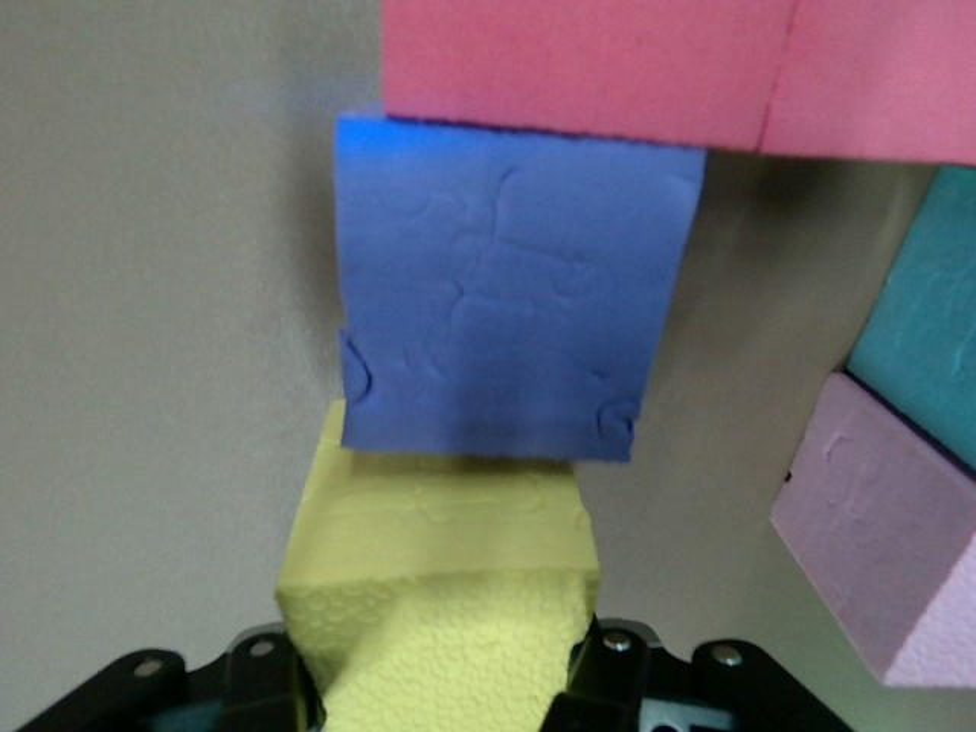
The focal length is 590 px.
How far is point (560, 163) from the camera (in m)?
0.088
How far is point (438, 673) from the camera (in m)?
0.117
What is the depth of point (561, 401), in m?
0.110
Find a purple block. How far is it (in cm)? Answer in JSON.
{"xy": [873, 511], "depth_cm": 16.2}
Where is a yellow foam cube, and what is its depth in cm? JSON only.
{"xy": [438, 580], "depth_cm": 10.8}
